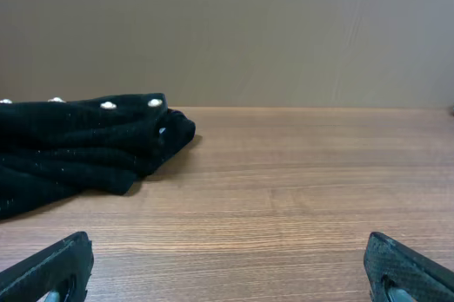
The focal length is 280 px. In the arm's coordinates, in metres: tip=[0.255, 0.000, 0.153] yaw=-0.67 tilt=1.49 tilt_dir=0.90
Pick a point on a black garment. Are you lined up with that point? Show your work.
Black garment: at (40, 150)
Spot straight below the gripper: below the image
Offset right in the image ≈ -0.229 m
Offset up in the image ≈ 0.225 m
Image right, in the arm's axes = (cos(yaw), sin(yaw)) = (cos(-0.67), sin(-0.67)) = (0.784, -0.621)
Image up, in the arm's axes = (-sin(yaw), cos(yaw)) = (0.621, 0.784)
Move = offset right × image right + offset up × image up = -0.229 × (0.784, -0.621) + 0.225 × (0.621, 0.784) = (-0.040, 0.319) m
Target = tip + move = (0.255, 0.000) + (-0.040, 0.319) = (0.215, 0.319) m
Length of the move = √((-0.040)² + 0.319²) = 0.321 m
Lined up (within 0.02 m)? 0.321 ≥ 0.02, so no
